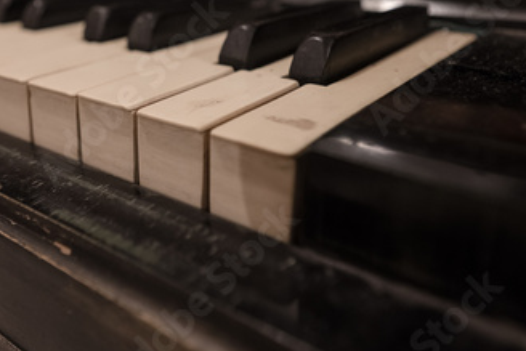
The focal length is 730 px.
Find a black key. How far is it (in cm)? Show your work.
Pixel: (194, 20)
Opposite edges: (129, 36), (284, 5)
Span in the image = √((284 − 129)² + (36 − 5)²) = 158 px
Physical span ≈ 6.7 cm
Depth = focal length × physical span / span in the image = 730 × 6.7 / 158 = 31.0 cm
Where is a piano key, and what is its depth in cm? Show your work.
Pixel: (295, 127)
Opposite edges: (209, 204), (469, 34)
Span in the image = √((469 − 209)² + (204 − 34)²) = 311 px
Physical span ≈ 8.8 cm
Depth = focal length × physical span / span in the image = 730 × 8.8 / 311 = 20.7 cm
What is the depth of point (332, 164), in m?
0.192
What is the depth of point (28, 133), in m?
0.259
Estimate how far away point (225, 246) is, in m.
0.202
